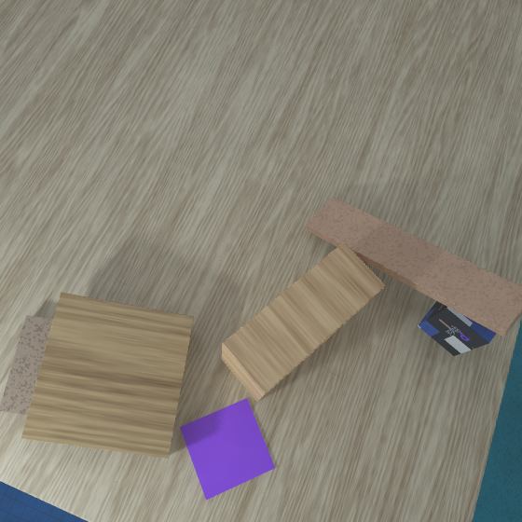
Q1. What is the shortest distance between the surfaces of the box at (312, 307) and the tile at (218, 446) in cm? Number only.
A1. 0.6

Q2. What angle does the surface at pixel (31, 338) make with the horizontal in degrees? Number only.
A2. 0

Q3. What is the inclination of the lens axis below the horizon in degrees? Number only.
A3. 71

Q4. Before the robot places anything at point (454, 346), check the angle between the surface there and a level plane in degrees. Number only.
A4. 90

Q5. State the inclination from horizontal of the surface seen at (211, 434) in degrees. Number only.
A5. 0

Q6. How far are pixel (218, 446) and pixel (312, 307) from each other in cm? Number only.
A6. 18.7

